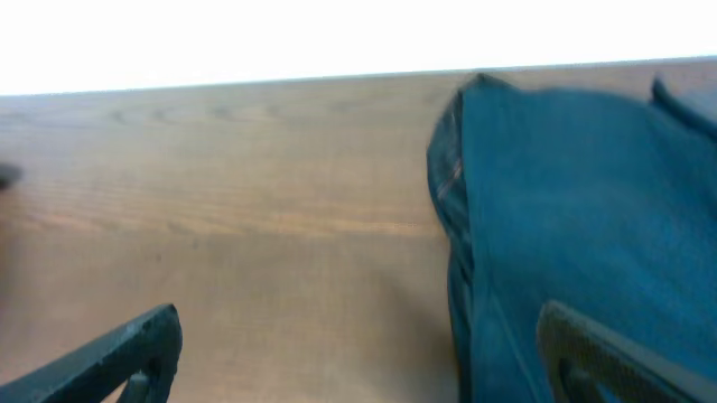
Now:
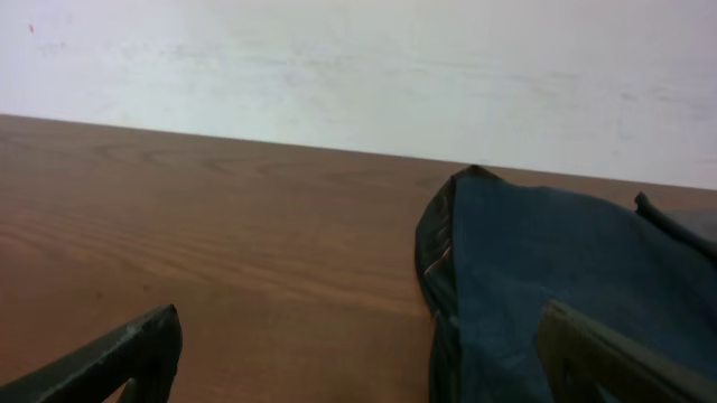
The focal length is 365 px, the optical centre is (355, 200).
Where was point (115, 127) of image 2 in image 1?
[121, 89]
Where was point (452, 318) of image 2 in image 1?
[465, 236]
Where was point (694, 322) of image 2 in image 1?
[693, 210]
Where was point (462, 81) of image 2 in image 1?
out of view
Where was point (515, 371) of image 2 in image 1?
[521, 277]
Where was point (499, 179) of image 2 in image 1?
[506, 87]
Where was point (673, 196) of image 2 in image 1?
[699, 71]
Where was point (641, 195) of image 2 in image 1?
[657, 83]
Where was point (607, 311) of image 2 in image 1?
[610, 211]
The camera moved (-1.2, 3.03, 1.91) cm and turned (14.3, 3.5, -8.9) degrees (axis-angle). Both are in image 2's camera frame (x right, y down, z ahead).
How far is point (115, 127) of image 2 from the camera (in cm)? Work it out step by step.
Same point in image 1: (121, 89)
Lens distortion: small
With the camera's turn undone = (121, 89) rotated by (-14.3, -3.5, 8.9) degrees = (116, 145)
Disparity in y = 145 − 127 = 18 px
Pixels from centre = 145 − 200 = -55 px
Depth = (focal length × move down − pixels from centre × move ahead) ÷ disparity = (365 × 3.03 − (-55) × 1.91) ÷ 18 = (1105.95 − (-105.05)) ÷ 18 = 1211 ÷ 18 = 67.3 cm
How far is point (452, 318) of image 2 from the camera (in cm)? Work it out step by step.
Same point in image 1: (465, 236)
Lens distortion: small
With the camera's turn undone = (465, 236) rotated by (-14.3, -3.5, 8.9) degrees = (433, 347)
Disparity in y = 347 − 318 = 29 px
Pixels from centre = 347 − 200 = 147 px
Depth = (focal length × move down − pixels from centre × move ahead) ÷ disparity = (365 × 3.03 − 147 × 1.91) ÷ 29 = (1105.95 − 280.77) ÷ 29 = 825.18 ÷ 29 = 28.5 cm
